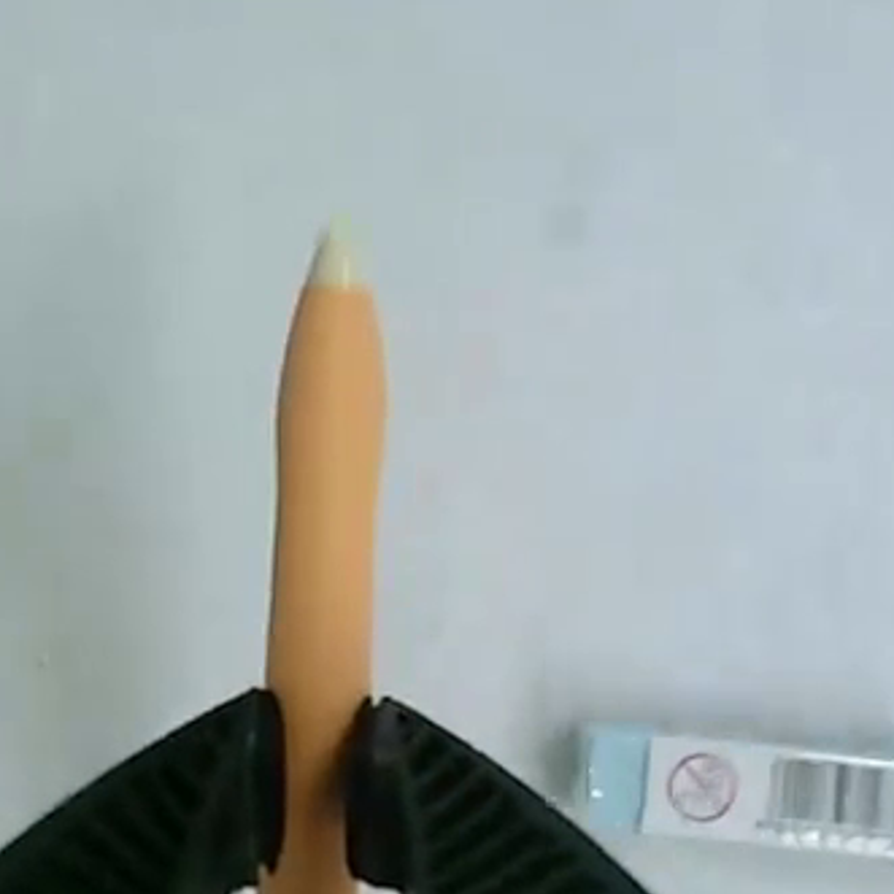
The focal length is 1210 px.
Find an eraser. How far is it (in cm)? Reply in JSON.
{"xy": [663, 784], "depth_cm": 17.8}
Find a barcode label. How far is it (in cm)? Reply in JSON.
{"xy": [811, 792], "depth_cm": 17.7}
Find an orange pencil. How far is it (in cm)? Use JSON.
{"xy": [333, 371], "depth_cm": 13.4}
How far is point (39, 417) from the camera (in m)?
0.200
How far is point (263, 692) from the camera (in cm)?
13.2
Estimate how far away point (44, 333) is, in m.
0.199
